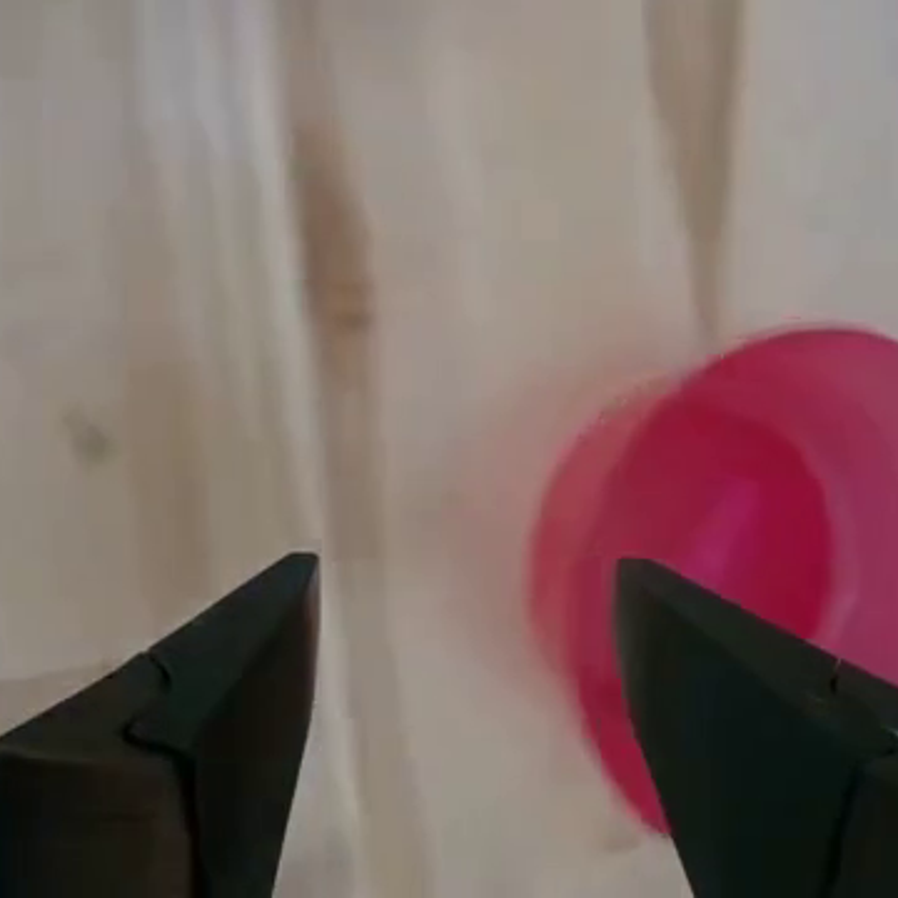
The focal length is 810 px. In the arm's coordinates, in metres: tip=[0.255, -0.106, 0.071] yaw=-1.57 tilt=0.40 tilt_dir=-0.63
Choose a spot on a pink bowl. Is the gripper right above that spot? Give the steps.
Pink bowl: at (804, 475)
Spot straight below the gripper: (362, 525)
Offset right in the picture ≈ 0.122 m
Offset up in the picture ≈ 0.011 m
Picture right, in the arm's axes = (cos(yaw), sin(yaw)) = (cos(-1.57), sin(-1.57)) = (0.001, -1.000)
Picture up, in the arm's axes = (-sin(yaw), cos(yaw)) = (1.000, 0.001)
Move = offset right × picture right + offset up × picture up = 0.122 × (0.001, -1.000) + 0.011 × (1.000, 0.001) = (0.011, -0.122) m
Target = tip + move = (0.255, -0.106) + (0.011, -0.122) = (0.266, -0.228) m
Distance to move = √(0.011² + (-0.122)²) = 0.122 m
Lined up (within 0.02 m)? 0.122 ≥ 0.02, so no
